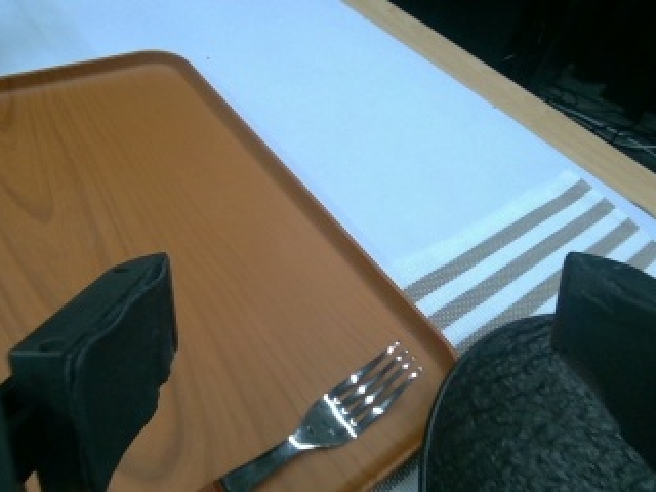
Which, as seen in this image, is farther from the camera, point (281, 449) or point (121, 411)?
point (281, 449)

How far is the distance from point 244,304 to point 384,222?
0.12m

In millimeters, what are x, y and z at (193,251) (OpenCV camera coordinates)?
(-82, 3, 270)

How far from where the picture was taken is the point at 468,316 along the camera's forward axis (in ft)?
0.88

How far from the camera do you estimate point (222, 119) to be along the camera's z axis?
1.157 feet

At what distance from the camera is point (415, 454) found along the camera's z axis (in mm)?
206

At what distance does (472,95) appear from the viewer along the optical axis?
1.454 feet

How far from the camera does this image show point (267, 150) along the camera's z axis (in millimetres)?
322

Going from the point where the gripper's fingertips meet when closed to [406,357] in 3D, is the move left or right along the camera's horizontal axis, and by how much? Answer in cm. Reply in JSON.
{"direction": "right", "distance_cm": 3.5}

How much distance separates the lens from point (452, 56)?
19.82 inches

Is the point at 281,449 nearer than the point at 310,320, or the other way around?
the point at 281,449

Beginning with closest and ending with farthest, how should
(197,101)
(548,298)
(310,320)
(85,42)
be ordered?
(310,320), (548,298), (197,101), (85,42)

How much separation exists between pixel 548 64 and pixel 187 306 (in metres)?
1.70

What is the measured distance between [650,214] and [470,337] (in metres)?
0.23

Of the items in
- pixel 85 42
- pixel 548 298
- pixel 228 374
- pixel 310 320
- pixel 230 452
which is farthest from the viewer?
pixel 85 42

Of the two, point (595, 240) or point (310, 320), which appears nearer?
point (310, 320)

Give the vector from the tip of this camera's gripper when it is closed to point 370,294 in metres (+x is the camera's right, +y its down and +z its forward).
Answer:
(0.017, 0.022, 0.154)

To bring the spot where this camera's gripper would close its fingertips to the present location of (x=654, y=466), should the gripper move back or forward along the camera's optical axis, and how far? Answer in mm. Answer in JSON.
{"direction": "back", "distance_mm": 41}

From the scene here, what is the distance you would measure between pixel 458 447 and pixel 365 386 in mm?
52

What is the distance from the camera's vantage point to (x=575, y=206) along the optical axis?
1.153ft

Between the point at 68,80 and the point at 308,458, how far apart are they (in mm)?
346

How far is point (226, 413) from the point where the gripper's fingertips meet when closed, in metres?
0.14

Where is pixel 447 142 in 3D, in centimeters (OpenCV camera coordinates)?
(10.3, -8.9, 38.6)

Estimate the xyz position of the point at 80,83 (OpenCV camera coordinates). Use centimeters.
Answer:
(-20.3, -13.4, 36.2)

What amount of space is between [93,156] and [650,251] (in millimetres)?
408

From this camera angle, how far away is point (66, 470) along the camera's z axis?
6.1cm

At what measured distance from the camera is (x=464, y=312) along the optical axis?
0.887 feet
